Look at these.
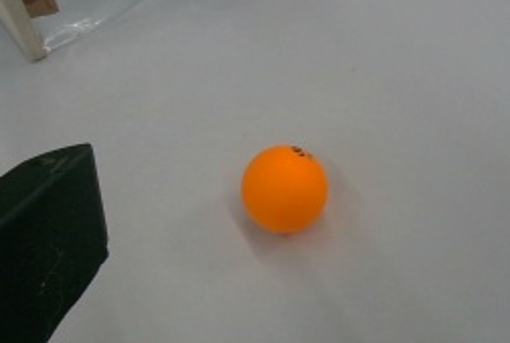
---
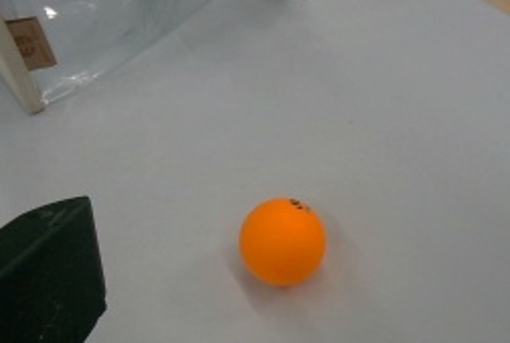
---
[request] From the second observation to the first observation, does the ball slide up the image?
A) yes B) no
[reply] A) yes
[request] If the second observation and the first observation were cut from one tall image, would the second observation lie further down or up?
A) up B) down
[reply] A) up
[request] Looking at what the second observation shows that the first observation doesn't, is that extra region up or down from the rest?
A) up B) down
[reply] A) up
